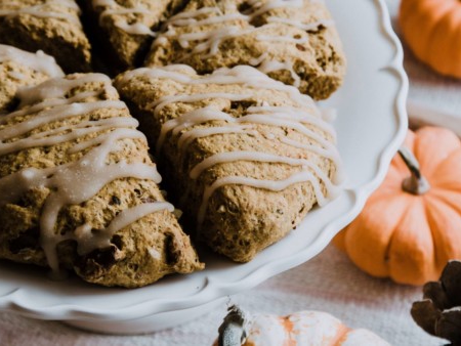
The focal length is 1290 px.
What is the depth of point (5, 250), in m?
0.486
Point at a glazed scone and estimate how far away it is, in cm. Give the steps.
Position in the image: (236, 150)
Edges: (129, 71), (307, 210)
Size in pixels = sqrt((307 - 129)^2 + (210 - 71)^2) = 226 px
Real size: about 8.9 cm
Depth = focal length * real size / size in pixels = 1290 * 8.9 / 226 = 50.8 cm
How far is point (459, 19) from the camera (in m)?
0.692
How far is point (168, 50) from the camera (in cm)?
54.4
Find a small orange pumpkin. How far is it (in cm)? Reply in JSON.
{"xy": [425, 211], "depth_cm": 60.9}
